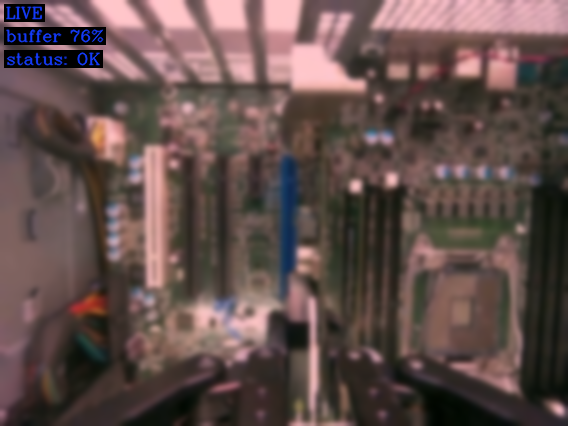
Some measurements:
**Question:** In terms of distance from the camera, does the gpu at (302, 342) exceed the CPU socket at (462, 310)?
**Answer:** no

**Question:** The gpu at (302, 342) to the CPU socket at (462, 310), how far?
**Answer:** approximately 152 mm

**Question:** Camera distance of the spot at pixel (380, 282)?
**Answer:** approximately 226 mm

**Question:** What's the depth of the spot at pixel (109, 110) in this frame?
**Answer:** approximately 216 mm

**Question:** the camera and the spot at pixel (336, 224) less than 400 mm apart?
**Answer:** yes

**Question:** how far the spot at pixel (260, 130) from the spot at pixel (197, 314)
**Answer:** approximately 125 mm

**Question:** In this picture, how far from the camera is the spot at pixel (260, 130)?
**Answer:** approximately 220 mm

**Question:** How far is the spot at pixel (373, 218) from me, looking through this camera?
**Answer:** approximately 224 mm

